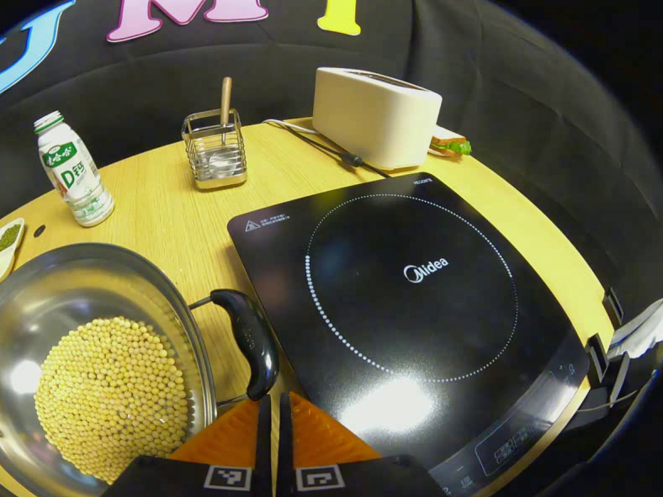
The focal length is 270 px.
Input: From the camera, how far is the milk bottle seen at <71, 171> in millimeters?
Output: 199 millimeters
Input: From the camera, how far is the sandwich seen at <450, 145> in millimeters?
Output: 471 millimeters
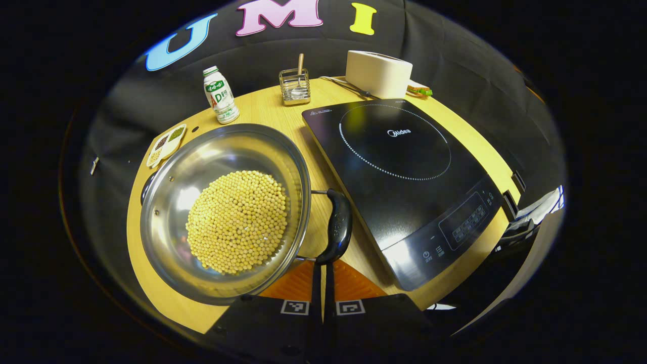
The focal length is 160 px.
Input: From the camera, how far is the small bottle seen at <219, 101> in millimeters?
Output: 288 millimeters
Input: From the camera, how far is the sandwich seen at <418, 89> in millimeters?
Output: 403 millimeters
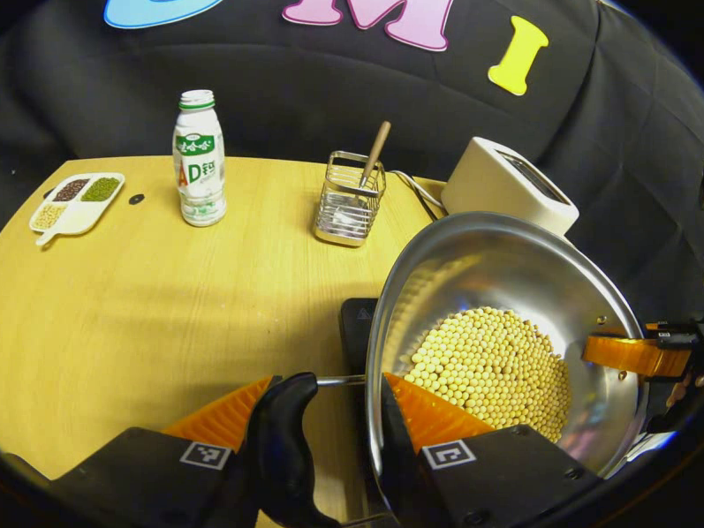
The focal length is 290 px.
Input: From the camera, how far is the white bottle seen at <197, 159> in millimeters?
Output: 266 millimeters
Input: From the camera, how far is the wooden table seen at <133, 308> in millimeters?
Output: 238 millimeters
